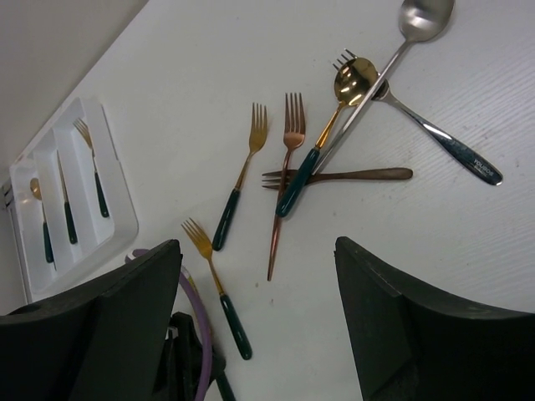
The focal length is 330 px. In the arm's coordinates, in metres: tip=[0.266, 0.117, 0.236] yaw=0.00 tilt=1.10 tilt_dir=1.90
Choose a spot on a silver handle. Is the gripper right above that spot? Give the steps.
Silver handle: at (451, 149)
Going straight down, the gripper lands at: (378, 244)
Error right in the image ≈ 0.071 m
Error up in the image ≈ 0.084 m
Image right, in the arm's axes = (cos(yaw), sin(yaw)) = (cos(0.00), sin(0.00)) = (1.000, 0.000)
Image up, in the arm's axes = (-sin(yaw), cos(yaw)) = (0.000, 1.000)
Move = error right × image right + error up × image up = 0.071 × (1.000, 0.000) + 0.084 × (0.000, 1.000) = (0.071, 0.084) m
New position = tip + move = (0.266, 0.117) + (0.071, 0.084) = (0.337, 0.201) m
Length of the move = √(0.071² + 0.084²) = 0.110 m
Lined up (within 0.02 m)? 0.110 ≥ 0.02, so no
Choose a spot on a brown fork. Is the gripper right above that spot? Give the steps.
Brown fork: at (351, 175)
Going straight down, the gripper lands at: (378, 244)
Error right in the image ≈ -0.021 m
Error up in the image ≈ 0.070 m
Image right, in the arm's axes = (cos(yaw), sin(yaw)) = (cos(0.00), sin(0.00)) = (1.000, 0.000)
Image up, in the arm's axes = (-sin(yaw), cos(yaw)) = (0.000, 1.000)
Move = error right × image right + error up × image up = -0.021 × (1.000, 0.000) + 0.070 × (0.000, 1.000) = (-0.021, 0.070) m
New position = tip + move = (0.266, 0.117) + (-0.021, 0.070) = (0.245, 0.187) m
Length of the move = √((-0.021)² + 0.070²) = 0.073 m
Lined up (within 0.02 m)? 0.073 ≥ 0.02, so no
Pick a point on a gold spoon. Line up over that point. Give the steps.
Gold spoon: at (354, 79)
Going straight down, the gripper lands at: (378, 244)
Error right in the image ≈ -0.005 m
Error up in the image ≈ 0.160 m
Image right, in the arm's axes = (cos(yaw), sin(yaw)) = (cos(0.00), sin(0.00)) = (1.000, 0.000)
Image up, in the arm's axes = (-sin(yaw), cos(yaw)) = (0.000, 1.000)
Move = error right × image right + error up × image up = -0.005 × (1.000, 0.000) + 0.160 × (0.000, 1.000) = (-0.005, 0.160) m
New position = tip + move = (0.266, 0.117) + (-0.005, 0.160) = (0.261, 0.277) m
Length of the move = √((-0.005)² + 0.160²) = 0.160 m
Already lined up (within 0.02 m)? 0.160 ≥ 0.02, so no
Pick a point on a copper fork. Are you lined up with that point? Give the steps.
Copper fork: at (284, 180)
Going straight down, the gripper lands at: (378, 244)
Error right in the image ≈ -0.097 m
Error up in the image ≈ 0.074 m
Image right, in the arm's axes = (cos(yaw), sin(yaw)) = (cos(0.00), sin(0.00)) = (1.000, 0.000)
Image up, in the arm's axes = (-sin(yaw), cos(yaw)) = (0.000, 1.000)
Move = error right × image right + error up × image up = -0.097 × (1.000, 0.000) + 0.074 × (0.000, 1.000) = (-0.097, 0.074) m
New position = tip + move = (0.266, 0.117) + (-0.097, 0.074) = (0.169, 0.191) m
Length of the move = √((-0.097)² + 0.074²) = 0.122 m
Lined up (within 0.02 m)? 0.122 ≥ 0.02, so no
